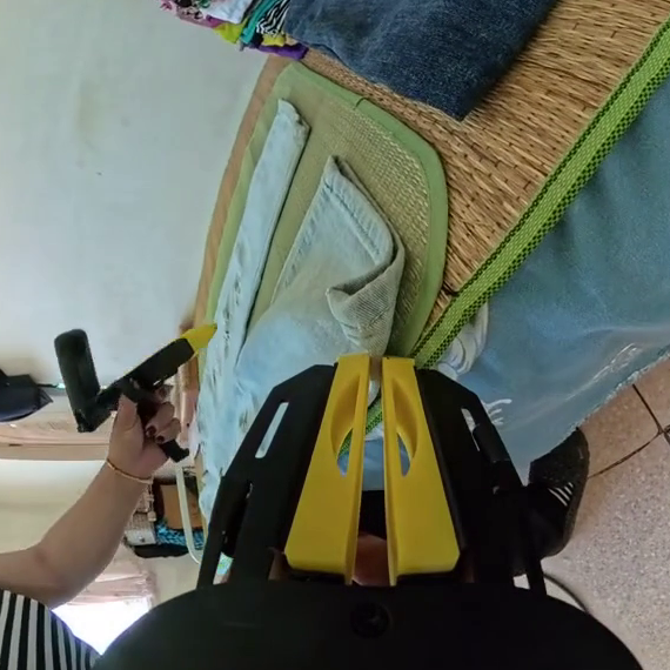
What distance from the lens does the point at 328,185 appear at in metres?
0.274

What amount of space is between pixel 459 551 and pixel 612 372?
0.246 meters

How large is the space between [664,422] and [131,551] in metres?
3.519

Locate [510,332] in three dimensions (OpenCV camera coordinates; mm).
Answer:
(88, -3, 151)

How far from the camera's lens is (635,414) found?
0.420 meters

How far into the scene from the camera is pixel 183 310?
128.6 centimetres

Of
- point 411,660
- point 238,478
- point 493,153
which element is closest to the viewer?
point 411,660

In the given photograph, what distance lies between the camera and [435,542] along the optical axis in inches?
2.22

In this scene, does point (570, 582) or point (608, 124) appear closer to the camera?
point (608, 124)

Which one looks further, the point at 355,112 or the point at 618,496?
the point at 618,496

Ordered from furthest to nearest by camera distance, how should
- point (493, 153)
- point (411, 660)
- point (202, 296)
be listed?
point (202, 296), point (493, 153), point (411, 660)

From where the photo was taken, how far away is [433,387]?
0.098 meters

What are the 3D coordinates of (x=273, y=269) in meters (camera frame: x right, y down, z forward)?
(-0.079, -0.082, 0.412)

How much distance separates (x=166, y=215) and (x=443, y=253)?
107.0 cm

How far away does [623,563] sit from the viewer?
0.383 m

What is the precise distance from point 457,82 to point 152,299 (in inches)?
51.82

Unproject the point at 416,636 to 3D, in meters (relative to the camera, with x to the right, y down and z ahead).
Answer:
(0.012, 0.047, 0.037)

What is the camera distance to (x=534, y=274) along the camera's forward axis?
128mm

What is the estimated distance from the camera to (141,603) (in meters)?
2.128

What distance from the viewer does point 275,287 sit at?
39.2 cm

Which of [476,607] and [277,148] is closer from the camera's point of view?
[476,607]

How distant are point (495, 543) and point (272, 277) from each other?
397 mm

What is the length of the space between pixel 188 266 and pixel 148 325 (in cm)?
35.2
